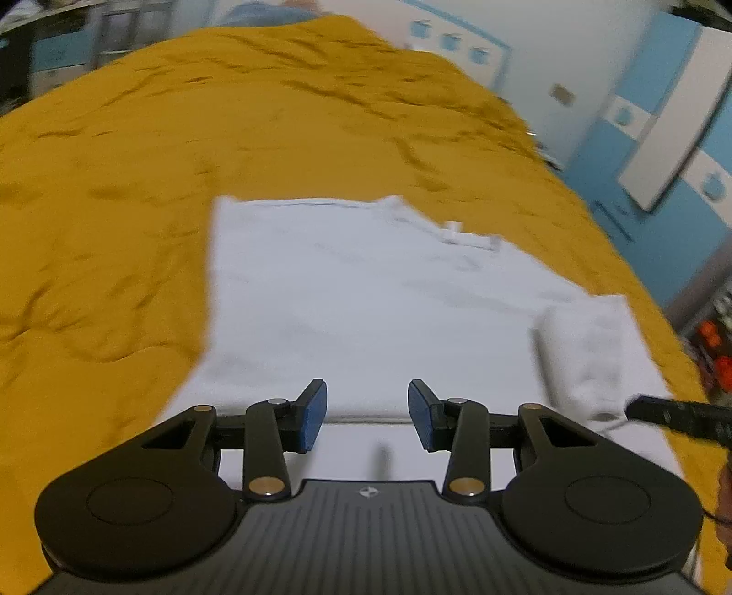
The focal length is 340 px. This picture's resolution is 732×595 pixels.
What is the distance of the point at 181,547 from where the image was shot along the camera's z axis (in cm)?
3.8

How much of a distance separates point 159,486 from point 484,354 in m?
0.28

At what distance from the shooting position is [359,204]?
38.1 centimetres

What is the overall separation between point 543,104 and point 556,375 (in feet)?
6.54

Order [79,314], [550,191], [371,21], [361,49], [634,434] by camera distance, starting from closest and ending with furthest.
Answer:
[79,314] < [634,434] < [550,191] < [361,49] < [371,21]

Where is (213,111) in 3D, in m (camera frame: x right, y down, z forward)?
(-0.265, -0.328, 0.466)

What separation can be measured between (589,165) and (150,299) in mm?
2322

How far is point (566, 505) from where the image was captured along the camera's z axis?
0.05 meters

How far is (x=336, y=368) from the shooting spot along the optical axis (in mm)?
227

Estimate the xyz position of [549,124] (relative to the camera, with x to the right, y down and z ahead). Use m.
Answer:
(1.126, -1.114, 1.670)

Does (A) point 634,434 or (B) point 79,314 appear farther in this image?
(A) point 634,434

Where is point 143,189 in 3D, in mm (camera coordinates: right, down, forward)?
(-231, -117, 277)

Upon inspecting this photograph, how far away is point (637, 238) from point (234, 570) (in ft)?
6.45

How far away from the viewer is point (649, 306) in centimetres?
58.3

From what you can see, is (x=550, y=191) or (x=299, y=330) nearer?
(x=299, y=330)

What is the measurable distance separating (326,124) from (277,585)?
0.66m

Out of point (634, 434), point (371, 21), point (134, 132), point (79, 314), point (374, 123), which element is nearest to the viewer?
point (79, 314)

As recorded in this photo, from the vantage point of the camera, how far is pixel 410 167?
550 mm

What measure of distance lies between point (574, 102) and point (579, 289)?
1885 mm

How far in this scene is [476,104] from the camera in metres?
1.09

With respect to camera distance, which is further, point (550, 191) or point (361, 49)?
point (361, 49)

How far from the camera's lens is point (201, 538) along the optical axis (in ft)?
0.14

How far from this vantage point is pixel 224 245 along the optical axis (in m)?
0.27
